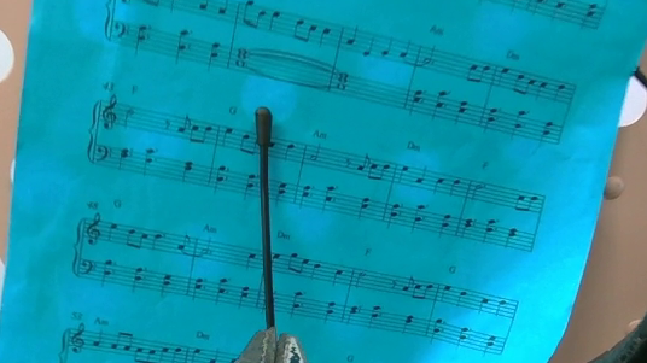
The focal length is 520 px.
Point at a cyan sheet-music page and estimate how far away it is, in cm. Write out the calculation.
Pixel: (437, 74)
Edges: (13, 197), (598, 211)
Apparent span = √((598 − 13)² + (211 − 197)²) = 585 px
True span ≈ 21.7 cm
Depth = focal length × true span / apparent span = 520 × 21.7 / 585 = 19.3 cm
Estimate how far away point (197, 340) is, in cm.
19.5
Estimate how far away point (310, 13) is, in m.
0.17
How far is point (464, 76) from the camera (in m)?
0.18
